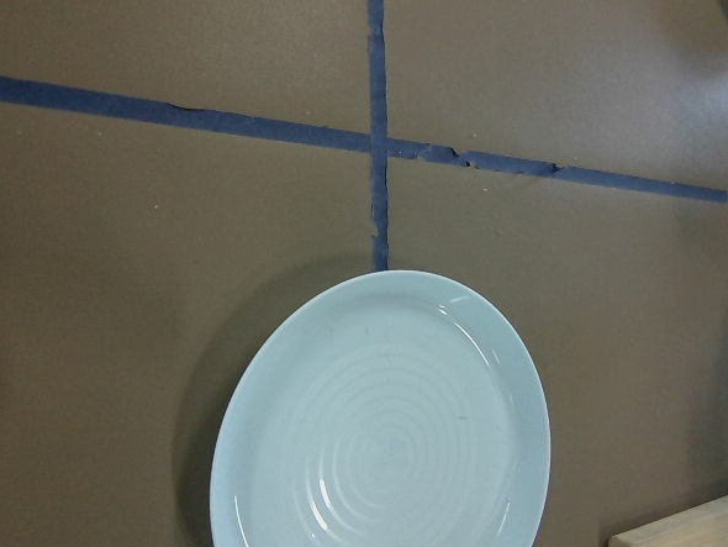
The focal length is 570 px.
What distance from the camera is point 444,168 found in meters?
0.336

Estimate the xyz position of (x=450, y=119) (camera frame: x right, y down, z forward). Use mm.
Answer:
(52, -92, 338)

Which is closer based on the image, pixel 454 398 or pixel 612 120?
pixel 454 398

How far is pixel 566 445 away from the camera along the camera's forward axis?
1.208 feet

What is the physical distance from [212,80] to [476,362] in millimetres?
206

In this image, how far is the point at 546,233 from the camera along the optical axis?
1.217 feet

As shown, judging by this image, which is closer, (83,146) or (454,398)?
(83,146)

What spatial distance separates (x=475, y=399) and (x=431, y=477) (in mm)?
50

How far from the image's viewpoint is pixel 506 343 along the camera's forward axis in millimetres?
330

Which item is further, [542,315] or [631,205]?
[631,205]

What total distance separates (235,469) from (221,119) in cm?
16.3

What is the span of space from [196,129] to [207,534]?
0.186m

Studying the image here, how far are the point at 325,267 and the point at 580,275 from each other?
18.8cm

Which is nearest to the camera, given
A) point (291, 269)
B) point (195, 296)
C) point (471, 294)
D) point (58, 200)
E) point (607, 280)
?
point (58, 200)

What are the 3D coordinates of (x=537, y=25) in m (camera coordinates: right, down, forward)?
(0.115, -0.165, 0.378)

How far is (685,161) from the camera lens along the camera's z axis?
1.457 feet

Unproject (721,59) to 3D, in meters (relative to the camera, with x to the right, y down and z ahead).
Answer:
(0.302, -0.181, 0.476)

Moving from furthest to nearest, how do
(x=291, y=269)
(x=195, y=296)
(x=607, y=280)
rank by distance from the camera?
(x=607, y=280)
(x=291, y=269)
(x=195, y=296)

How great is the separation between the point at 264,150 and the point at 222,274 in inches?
2.57

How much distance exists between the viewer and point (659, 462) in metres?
0.409

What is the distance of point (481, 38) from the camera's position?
13.94 inches

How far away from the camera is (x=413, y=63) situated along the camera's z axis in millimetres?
329

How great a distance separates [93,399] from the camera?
0.799 ft
